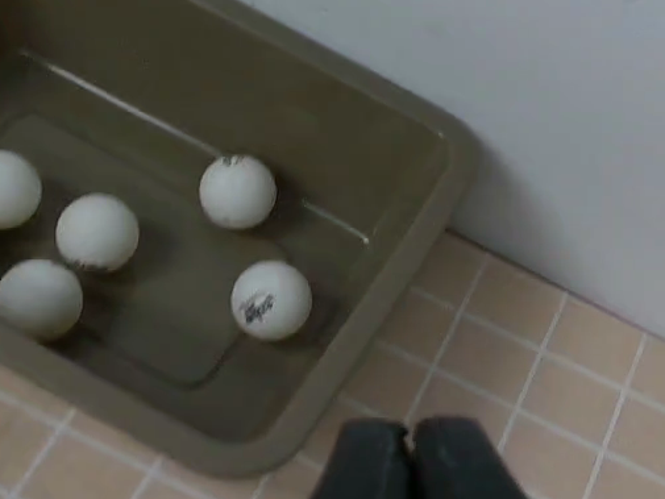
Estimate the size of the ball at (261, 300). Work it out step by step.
Physical size ~ 3.9 cm
Opposite edges: (231, 300), (311, 300)
Size in pixels = 311 - 231 = 80 px
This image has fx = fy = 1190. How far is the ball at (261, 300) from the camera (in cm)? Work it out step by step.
Distance from the camera = focal length * physical size / size in pixels = 1190 * 3.9 / 80 = 58.0 cm
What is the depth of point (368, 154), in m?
0.621
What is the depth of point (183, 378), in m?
0.584
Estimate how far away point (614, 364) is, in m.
0.637
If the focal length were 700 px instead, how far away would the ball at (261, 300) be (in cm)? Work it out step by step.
Distance from the camera = focal length * physical size / size in pixels = 700 * 3.9 / 80 = 34.1 cm
